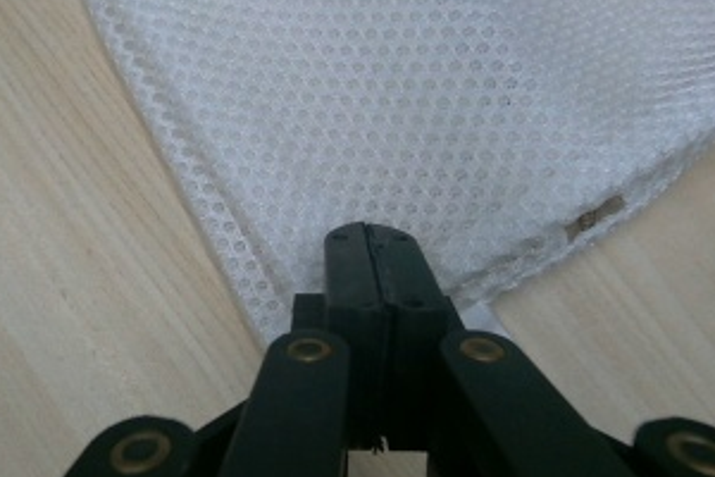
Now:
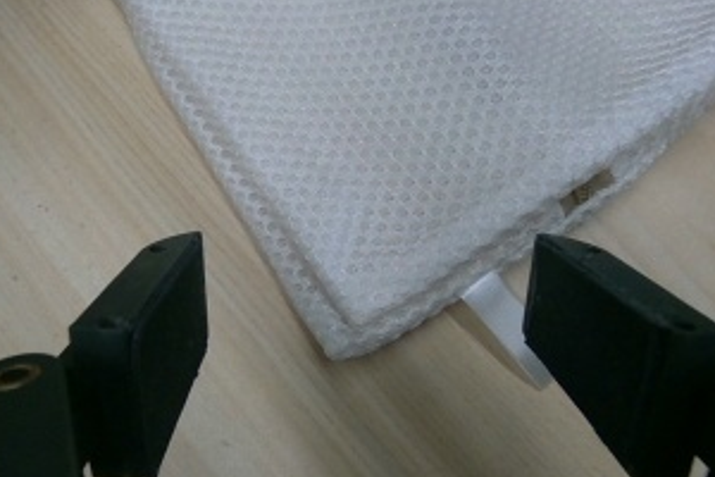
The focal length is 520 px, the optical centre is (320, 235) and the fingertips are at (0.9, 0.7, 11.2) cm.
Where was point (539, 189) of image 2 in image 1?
[544, 212]
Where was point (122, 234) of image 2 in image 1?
[42, 221]
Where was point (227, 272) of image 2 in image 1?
[169, 277]
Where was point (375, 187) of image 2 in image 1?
[357, 192]
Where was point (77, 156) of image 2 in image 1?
out of view
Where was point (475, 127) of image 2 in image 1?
[477, 132]
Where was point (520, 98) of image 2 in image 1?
[532, 104]
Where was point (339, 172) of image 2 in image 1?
[317, 172]
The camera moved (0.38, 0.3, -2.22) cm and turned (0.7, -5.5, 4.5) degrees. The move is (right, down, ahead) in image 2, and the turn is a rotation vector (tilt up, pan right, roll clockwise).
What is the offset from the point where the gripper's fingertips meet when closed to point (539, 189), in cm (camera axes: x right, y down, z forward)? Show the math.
Same point in image 1: (544, 212)
Lens distortion: small
Corrected for the turn = (544, 212) rotated by (-0.7, 5.5, -4.5) degrees = (603, 197)
Shift in x = 603 − 539 = 64 px
Pixels from centre = 603 − 320 = 283 px
Depth = (focal length × move right − pixels from centre × move ahead) / shift = (520 × 0.38 − 283 × (-2.22)) / 64 = (197.6 − (-628.26)) / 64 = 825.86 / 64 = 12.9 cm
Right of the camera = (x − centre x) × depth / focal length = (539 − 320) × 12.9 / 520 = 5.4 cm
Down from the camera = (y − centre y) × depth / focal length = (189 − 235) × 12.9 / 520 = -1.1 cm
Offset = (right, down, depth) − fingertips = (5.4, -1.1, 12.9) − (0.9, 0.7, 11.2) = (4.5, -1.8, 1.7) cm
Would closing now pinch that exact spot? no
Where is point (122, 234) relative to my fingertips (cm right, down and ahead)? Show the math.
Same point in image 1: (42, 221)
Lens distortion: small
Corrected for the turn = (42, 221) rotated by (-0.7, 5.5, -4.5) degrees = (103, 247)
Shift in x = 103 − 122 = -19 px
Pixels from centre = 103 − 320 = -217 px
Depth = (focal length × move right − pixels from centre × move ahead) / shift = (520 × 0.38 − (-217) × (-2.22)) / (-19) = (197.6 − 481.74) / (-19) = -284.14 / (-19) = 15.0 cm
Right of the camera = (x − centre x) × depth / focal length = (122 − 320) × 15.0 / 520 = -5.7 cm
Down from the camera = (y − centre y) × depth / focal length = (234 − 235) × 15.0 / 520 = 0.0 cm
Offset = (right, down, depth) − fingertips = (-5.7, 0.0, 15.0) − (0.9, 0.7, 11.2) = (-6.6, -0.7, 3.8) cm
Would closing now pinch that exact spot? no
